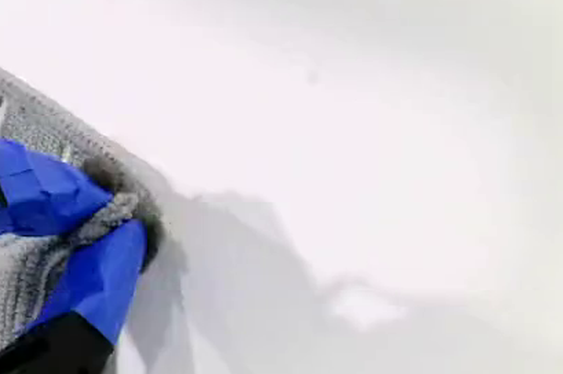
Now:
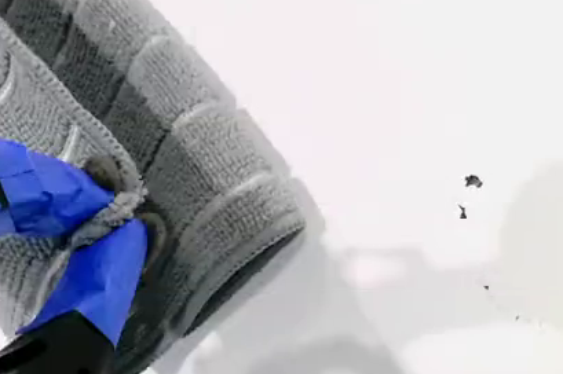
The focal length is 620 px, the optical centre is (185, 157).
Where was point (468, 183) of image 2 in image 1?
out of view
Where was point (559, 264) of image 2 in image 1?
out of view
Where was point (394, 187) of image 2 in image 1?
out of view
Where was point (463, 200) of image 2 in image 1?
out of view
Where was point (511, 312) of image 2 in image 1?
out of view
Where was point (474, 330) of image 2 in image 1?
out of view
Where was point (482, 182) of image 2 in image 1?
out of view
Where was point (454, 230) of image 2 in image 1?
out of view
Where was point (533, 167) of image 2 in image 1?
out of view
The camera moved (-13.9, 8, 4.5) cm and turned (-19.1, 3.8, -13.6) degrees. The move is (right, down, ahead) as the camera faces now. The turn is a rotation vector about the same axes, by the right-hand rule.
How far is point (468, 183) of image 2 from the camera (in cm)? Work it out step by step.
Same point in image 1: out of view, so can't triangulate
Depth ≈ 16.1 cm
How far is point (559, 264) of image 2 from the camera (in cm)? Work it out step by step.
Same point in image 1: out of view, so can't triangulate
Depth ≈ 15.5 cm
